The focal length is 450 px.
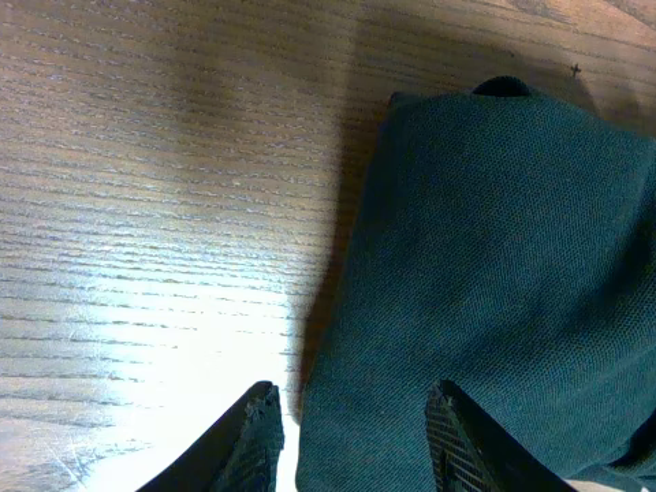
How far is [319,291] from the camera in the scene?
0.600ft

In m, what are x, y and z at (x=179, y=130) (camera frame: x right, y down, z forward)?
(-0.051, -0.040, 0.158)

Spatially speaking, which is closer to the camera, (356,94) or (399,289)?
(399,289)

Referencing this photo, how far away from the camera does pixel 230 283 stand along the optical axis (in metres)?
0.174

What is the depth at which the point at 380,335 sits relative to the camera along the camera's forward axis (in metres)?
0.144

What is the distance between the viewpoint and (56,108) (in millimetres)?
149

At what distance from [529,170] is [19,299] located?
0.174 meters

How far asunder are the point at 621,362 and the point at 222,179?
0.488ft

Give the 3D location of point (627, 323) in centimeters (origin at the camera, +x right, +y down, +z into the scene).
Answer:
(9.4, 2.4, 13.1)

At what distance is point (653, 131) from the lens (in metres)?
0.206

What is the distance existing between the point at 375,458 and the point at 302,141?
0.386 feet

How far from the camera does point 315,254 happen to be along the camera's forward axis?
179 millimetres

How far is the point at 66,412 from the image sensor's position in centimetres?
17.0

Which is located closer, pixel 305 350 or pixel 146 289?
pixel 146 289

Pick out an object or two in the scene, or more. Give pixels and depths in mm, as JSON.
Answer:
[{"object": "dark cloth", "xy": [517, 246], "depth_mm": 132}]

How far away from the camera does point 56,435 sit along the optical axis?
17.1cm

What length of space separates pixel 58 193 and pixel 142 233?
0.029 meters
